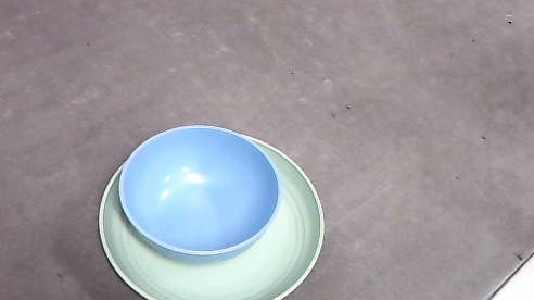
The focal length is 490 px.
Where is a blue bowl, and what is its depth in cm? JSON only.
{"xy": [200, 194], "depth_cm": 48.2}
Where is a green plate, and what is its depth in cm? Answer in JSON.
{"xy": [237, 286], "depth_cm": 43.3}
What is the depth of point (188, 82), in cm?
56.3
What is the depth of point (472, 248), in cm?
49.8
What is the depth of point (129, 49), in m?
0.575
